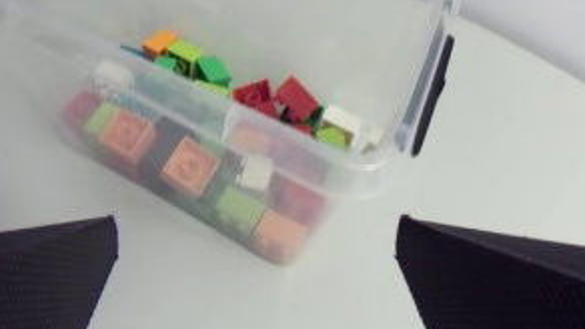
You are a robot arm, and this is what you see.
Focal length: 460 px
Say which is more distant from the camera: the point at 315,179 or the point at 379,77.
the point at 379,77
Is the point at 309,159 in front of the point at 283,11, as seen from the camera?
yes
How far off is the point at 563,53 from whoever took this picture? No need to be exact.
52 cm
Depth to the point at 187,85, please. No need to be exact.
18 cm
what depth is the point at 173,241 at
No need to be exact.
33 cm
